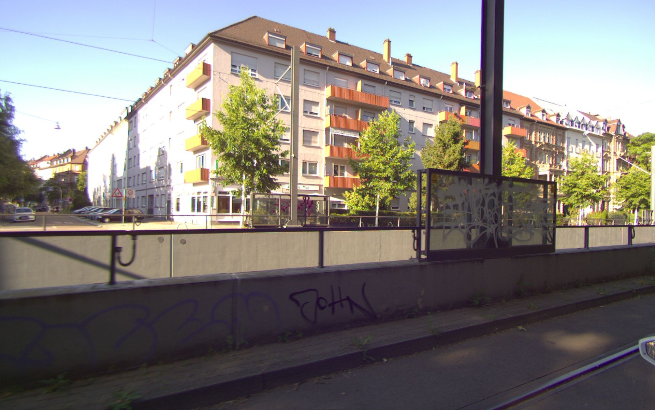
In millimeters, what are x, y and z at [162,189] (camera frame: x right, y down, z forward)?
(-19365, -2049, 38804)

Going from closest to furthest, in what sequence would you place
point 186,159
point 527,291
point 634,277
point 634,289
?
point 527,291
point 634,289
point 634,277
point 186,159

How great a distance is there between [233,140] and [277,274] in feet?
38.6

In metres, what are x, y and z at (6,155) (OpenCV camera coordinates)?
(-39.54, -6.07, 41.02)

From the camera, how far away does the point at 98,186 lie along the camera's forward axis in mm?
77249

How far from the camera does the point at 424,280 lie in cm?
442

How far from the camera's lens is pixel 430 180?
3429cm

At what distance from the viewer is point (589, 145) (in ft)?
201

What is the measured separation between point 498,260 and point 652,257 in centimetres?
581

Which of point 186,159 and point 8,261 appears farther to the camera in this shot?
point 186,159

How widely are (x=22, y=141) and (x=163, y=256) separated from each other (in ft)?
148

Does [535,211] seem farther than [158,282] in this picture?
No

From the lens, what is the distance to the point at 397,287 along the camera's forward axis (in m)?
4.12

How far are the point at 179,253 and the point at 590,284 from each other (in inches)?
403

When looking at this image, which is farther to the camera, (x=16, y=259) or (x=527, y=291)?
(x=16, y=259)

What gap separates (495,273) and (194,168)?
30.6 meters

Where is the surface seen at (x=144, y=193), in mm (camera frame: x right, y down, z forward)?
(-24772, -1846, 44882)

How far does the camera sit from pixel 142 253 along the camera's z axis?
9.64m

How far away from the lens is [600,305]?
569cm

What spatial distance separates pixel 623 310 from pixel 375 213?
2014 cm

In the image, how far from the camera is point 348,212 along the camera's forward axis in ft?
105

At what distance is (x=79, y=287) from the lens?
8928 mm

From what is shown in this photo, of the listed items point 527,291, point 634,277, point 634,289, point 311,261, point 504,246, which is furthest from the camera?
point 311,261
